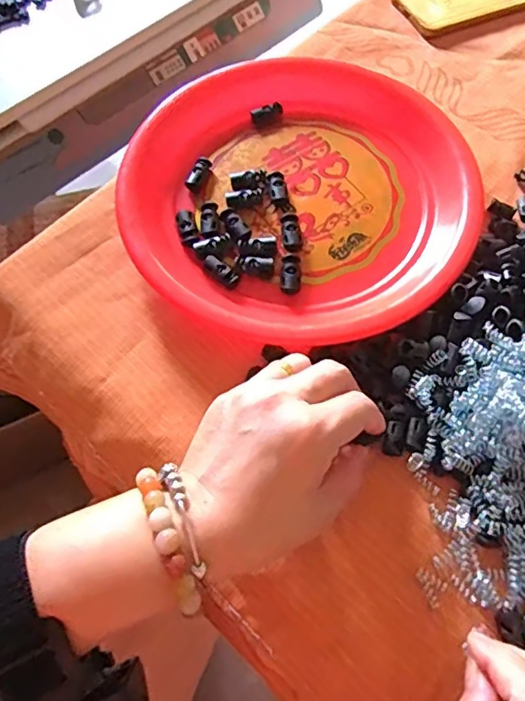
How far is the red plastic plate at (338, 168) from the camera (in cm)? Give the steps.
Edge pixels: (115, 204), (484, 204)
Real size ≈ 27.6 cm
Apparent size = 484 - 115 = 369 px
Focal length ≈ 550 px
Distance from the camera = focal length * real size / apparent size = 550 * 27.6 / 369 = 41.1 cm
